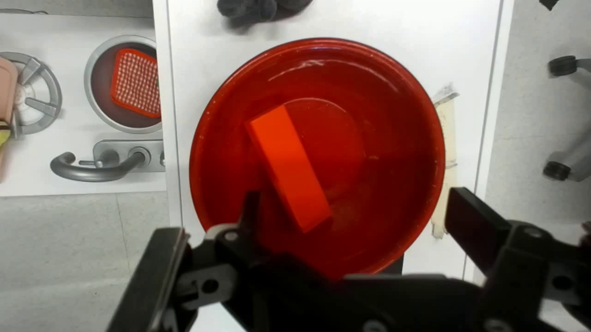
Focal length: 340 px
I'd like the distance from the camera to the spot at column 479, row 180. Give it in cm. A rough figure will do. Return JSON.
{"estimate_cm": 27}
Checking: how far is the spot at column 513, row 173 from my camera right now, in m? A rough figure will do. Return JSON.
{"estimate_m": 1.25}
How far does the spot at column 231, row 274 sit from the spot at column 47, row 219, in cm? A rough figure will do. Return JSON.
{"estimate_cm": 122}
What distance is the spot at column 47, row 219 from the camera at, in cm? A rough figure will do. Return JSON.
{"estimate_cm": 107}
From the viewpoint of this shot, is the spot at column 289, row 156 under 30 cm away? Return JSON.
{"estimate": true}
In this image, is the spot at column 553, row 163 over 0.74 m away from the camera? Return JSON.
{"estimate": true}
